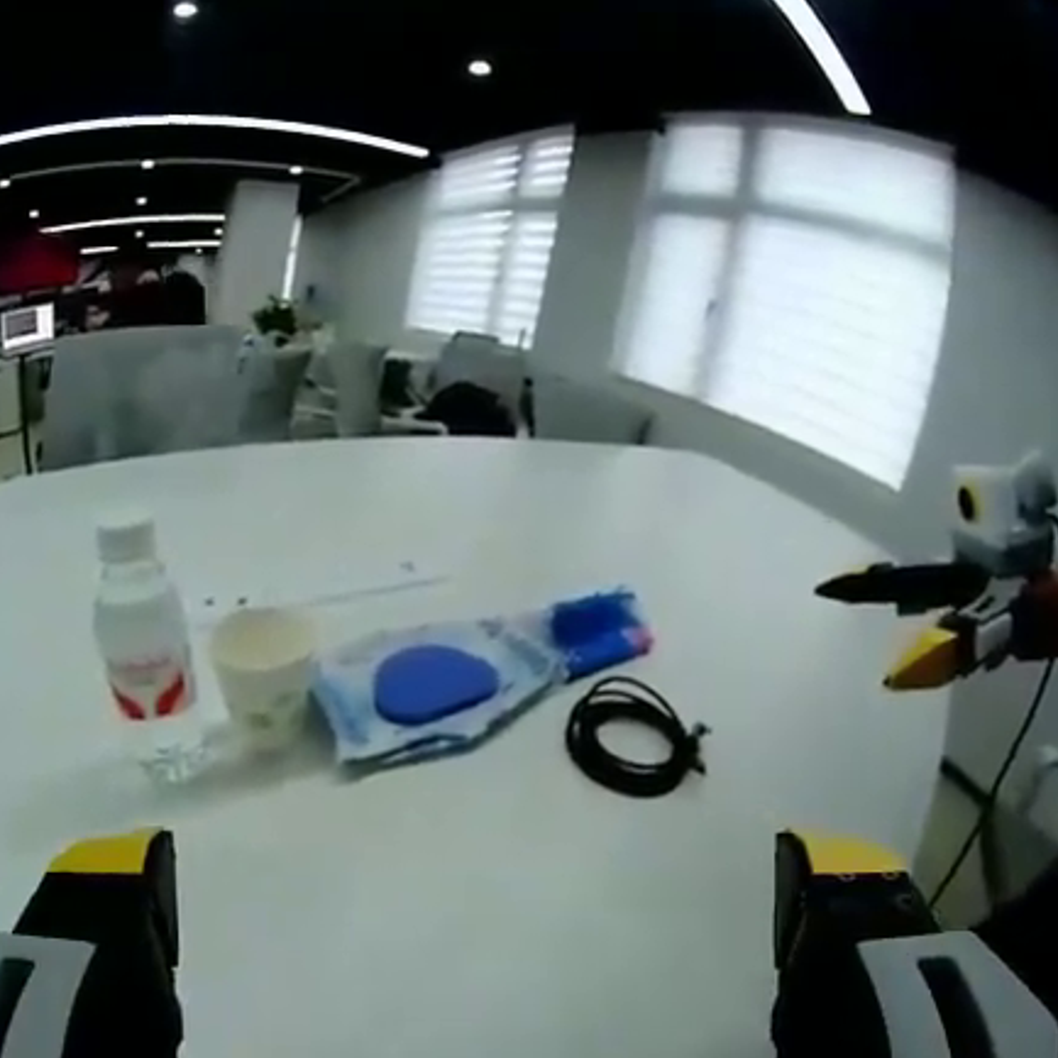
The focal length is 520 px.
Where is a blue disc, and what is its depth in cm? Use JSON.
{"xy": [433, 685], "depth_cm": 41.3}
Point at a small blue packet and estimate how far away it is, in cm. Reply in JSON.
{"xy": [599, 626], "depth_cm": 51.3}
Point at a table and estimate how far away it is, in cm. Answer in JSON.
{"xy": [472, 951], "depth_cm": 23.6}
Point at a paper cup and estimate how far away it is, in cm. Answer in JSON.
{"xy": [267, 673], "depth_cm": 29.2}
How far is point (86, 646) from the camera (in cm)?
37.0
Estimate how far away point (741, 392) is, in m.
2.276
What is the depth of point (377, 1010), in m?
0.195
